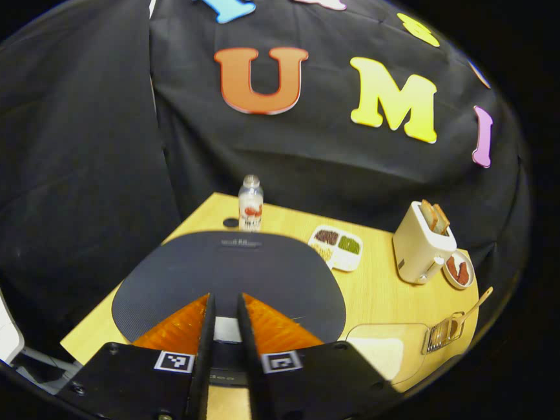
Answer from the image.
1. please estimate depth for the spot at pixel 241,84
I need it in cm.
~56.7 cm.
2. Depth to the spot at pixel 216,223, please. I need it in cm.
~60.5 cm.
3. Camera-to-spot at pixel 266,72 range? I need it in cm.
~53.6 cm.
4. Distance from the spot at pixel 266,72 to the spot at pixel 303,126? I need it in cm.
~24.4 cm.
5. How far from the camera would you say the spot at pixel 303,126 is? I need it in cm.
~62.8 cm.
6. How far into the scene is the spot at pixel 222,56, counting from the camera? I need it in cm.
~50.2 cm.
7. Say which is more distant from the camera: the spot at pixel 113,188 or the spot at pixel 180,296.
The spot at pixel 113,188.
